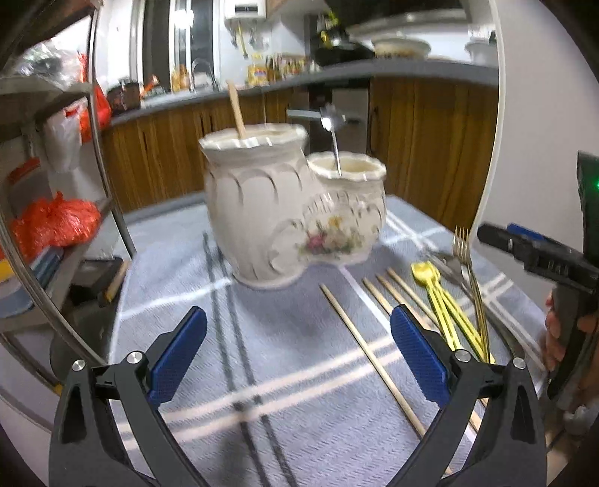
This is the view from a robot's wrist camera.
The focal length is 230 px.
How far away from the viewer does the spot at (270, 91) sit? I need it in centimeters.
119.8 centimeters

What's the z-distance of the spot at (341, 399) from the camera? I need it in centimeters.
12.5 centimeters

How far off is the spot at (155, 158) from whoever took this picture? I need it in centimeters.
123.7 centimeters

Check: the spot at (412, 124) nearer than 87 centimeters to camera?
Yep

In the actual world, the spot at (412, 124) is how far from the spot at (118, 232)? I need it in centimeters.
179.4 centimeters

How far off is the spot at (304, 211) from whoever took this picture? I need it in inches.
6.8 inches

